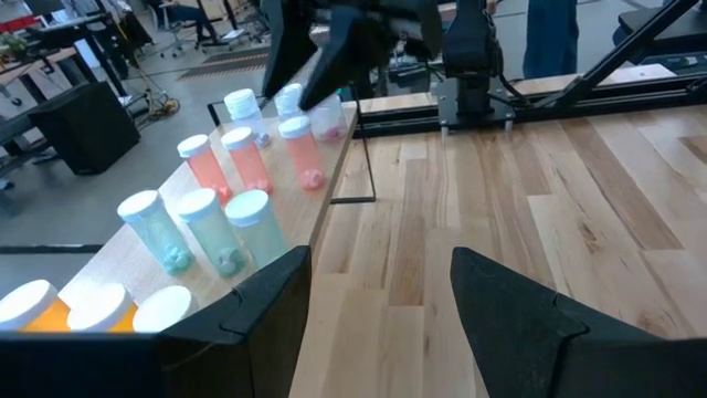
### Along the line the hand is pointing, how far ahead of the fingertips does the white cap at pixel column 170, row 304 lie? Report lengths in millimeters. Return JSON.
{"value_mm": 40}

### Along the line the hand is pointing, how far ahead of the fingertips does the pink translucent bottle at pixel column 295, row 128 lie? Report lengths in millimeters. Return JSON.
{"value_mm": 206}

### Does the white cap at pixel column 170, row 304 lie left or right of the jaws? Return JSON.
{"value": "left"}

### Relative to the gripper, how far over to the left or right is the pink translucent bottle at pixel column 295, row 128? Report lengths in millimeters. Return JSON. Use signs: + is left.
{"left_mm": 61}

